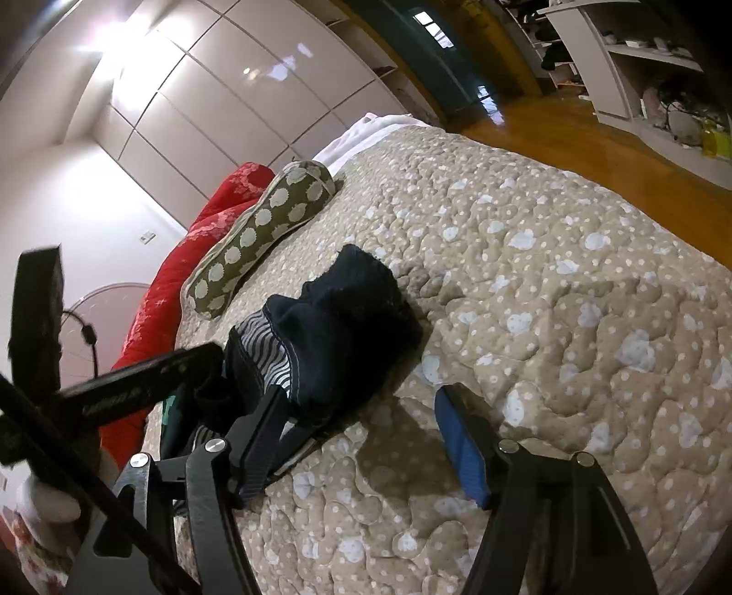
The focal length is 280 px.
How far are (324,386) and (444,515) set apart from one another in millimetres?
79

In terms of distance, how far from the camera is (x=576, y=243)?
0.114m

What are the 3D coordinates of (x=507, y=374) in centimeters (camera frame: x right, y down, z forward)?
(6.2, 2.5, 10.6)

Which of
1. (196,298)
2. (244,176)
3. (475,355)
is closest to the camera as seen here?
(475,355)

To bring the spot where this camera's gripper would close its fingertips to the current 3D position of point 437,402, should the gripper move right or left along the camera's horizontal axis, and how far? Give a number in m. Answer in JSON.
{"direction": "right", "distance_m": 0.030}

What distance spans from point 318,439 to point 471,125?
2.589 m

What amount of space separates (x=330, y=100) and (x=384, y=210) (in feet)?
6.601

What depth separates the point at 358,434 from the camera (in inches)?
5.47

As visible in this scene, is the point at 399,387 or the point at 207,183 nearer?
the point at 399,387

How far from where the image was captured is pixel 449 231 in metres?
0.191

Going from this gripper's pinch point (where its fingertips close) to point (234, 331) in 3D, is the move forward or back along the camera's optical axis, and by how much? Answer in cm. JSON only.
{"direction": "forward", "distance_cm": 7.8}

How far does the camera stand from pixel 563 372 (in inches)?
3.48

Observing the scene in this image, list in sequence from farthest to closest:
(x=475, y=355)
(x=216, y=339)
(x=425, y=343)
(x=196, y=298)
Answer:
(x=196, y=298) → (x=216, y=339) → (x=425, y=343) → (x=475, y=355)

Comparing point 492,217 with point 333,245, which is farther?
point 333,245

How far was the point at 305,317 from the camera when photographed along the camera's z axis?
144 millimetres

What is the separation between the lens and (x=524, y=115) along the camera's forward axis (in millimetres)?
1425

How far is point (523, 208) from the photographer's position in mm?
156

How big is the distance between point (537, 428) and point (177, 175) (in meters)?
2.754

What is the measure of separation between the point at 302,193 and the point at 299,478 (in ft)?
1.516

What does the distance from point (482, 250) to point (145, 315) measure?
872 millimetres

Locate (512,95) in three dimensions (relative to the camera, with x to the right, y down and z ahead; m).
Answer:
(1.469, -2.119, 1.786)

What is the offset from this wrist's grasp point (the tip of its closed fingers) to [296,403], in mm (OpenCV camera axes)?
(-32, 7, 2)

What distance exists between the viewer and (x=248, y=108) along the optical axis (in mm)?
1594

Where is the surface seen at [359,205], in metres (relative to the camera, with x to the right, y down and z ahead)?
(-0.001, -0.136, 0.330)

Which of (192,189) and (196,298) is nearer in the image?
(196,298)

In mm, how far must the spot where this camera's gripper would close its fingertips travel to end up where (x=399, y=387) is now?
23

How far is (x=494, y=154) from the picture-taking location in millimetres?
224
